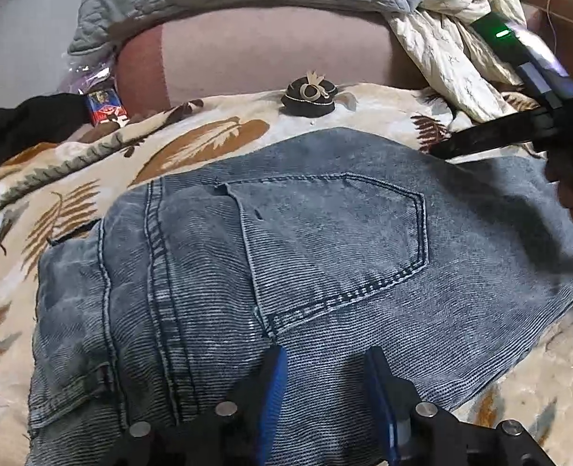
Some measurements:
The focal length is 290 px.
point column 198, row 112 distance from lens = 0.386 m
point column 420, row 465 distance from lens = 0.050 m
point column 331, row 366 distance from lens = 0.106 m
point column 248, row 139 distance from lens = 0.315 m
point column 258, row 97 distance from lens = 0.407 m
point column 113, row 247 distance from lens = 0.139 m
